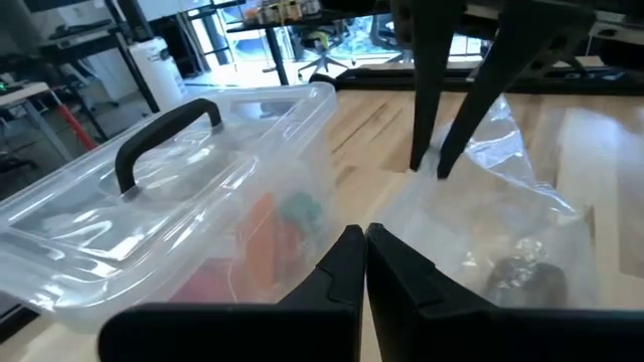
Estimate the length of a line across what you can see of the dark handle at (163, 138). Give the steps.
Physical span ≈ 9.6 cm
Edge pixels: (116, 173), (214, 103)
Span in the image = sqrt((214 - 116)^2 + (173 - 103)^2) = 120 px
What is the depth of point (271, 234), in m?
0.28
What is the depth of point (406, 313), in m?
0.06
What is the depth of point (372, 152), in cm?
50.8
